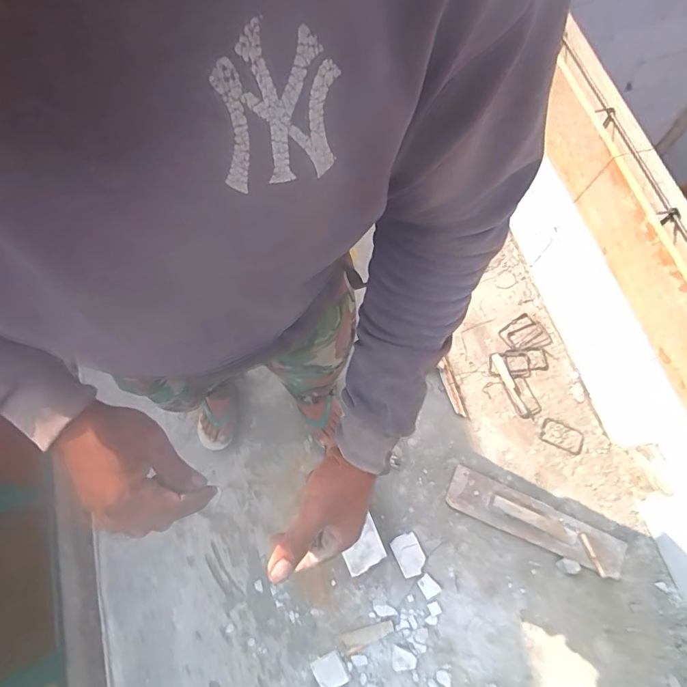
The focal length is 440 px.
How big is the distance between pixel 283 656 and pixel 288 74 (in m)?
1.382

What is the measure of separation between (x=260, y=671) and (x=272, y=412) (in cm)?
68.1

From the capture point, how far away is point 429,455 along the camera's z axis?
134.4cm

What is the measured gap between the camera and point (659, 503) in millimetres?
1193

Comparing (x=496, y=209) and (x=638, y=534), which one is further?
(x=638, y=534)

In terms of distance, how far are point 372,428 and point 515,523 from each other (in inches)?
41.59

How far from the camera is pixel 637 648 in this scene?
1.191 metres

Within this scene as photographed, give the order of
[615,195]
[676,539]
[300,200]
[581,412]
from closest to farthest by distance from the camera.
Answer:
[300,200] → [615,195] → [676,539] → [581,412]

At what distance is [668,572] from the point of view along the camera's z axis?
122.5 cm

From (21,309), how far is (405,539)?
1216mm

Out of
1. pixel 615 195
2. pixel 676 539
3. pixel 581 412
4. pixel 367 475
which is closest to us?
pixel 367 475

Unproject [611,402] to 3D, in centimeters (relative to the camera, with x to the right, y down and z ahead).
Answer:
(76.2, 16.8, 126.4)

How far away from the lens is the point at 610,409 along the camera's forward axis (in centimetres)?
127.4

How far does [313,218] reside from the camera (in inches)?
9.77

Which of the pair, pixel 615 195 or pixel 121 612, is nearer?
pixel 615 195

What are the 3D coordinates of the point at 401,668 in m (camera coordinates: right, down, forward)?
(0.152, 0.855, 1.170)

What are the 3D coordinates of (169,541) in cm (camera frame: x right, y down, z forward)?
(-50.6, 57.8, 129.6)

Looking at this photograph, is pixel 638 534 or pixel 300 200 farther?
pixel 638 534

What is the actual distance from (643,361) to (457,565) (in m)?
0.733

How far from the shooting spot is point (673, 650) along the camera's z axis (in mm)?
1180

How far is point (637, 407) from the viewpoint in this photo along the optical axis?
1161 mm

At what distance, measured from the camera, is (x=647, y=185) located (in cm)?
100.6

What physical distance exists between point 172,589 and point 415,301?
1.249 meters
